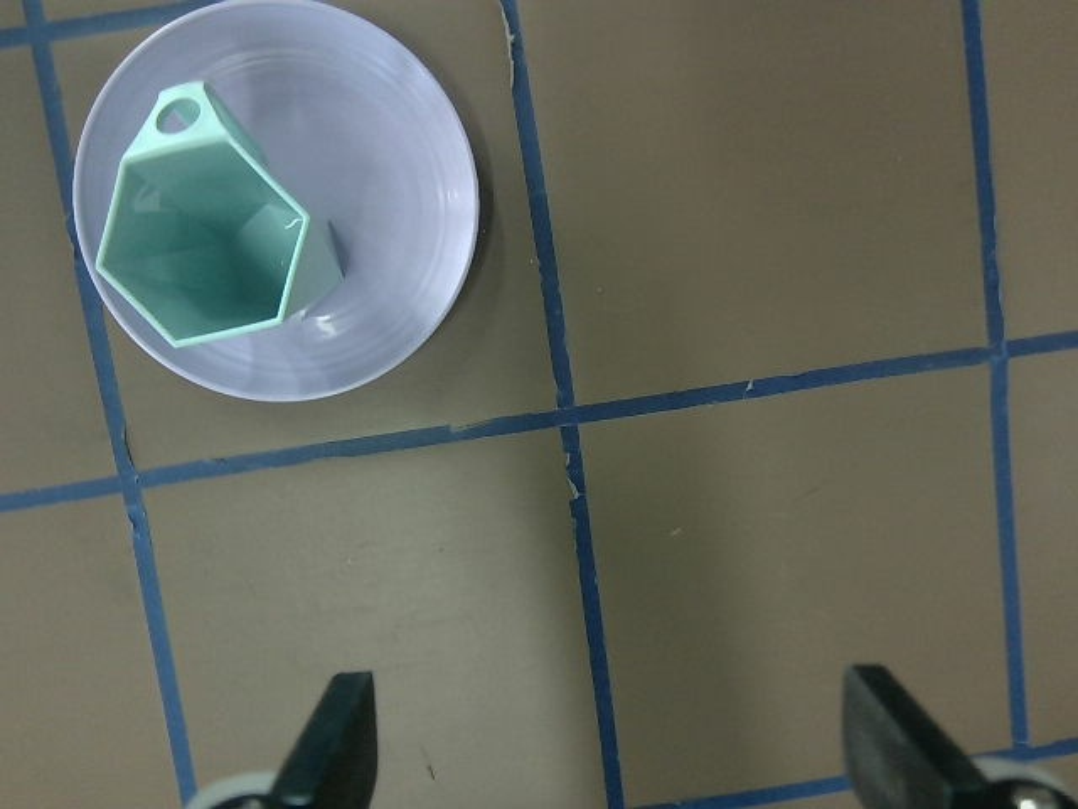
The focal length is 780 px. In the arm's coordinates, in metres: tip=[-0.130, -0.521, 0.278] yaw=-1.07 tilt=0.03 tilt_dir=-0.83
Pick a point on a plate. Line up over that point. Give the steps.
Plate: at (357, 130)
Where the gripper would land: (549, 459)
Gap right in the image ≈ -0.101 m
Gap up in the image ≈ 0.182 m
Image right, in the arm's axes = (cos(yaw), sin(yaw)) = (cos(-1.07), sin(-1.07)) = (0.480, -0.877)
Image up, in the arm's axes = (-sin(yaw), cos(yaw)) = (0.877, 0.480)
Move = gap right × image right + gap up × image up = -0.101 × (0.480, -0.877) + 0.182 × (0.877, 0.480) = (0.111, 0.176) m
Target = tip + move = (-0.130, -0.521) + (0.111, 0.176) = (-0.019, -0.345) m
Distance to move = √(0.111² + 0.176²) = 0.208 m
Lined up before moving (within 0.02 m)? 0.208 ≥ 0.02, so no
